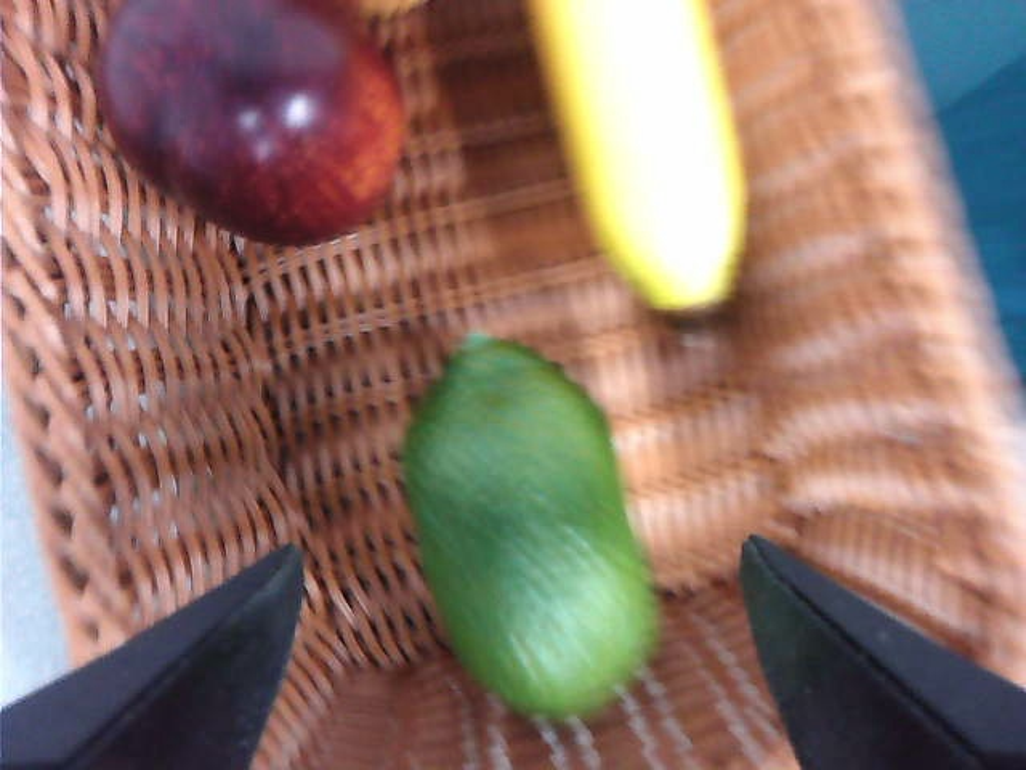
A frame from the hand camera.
Can u tell how long the avocado is
In mm, please.
86
How far from the wicker basket at (161, 449) is the avocado at (526, 528)? In mm, please.
85
narrower than 20 millimeters, the avocado?
no
How far is the red apple from where the picture was taken? In mm, please.
147
How far away from the viewer does the avocado sit? In mm, please.
147
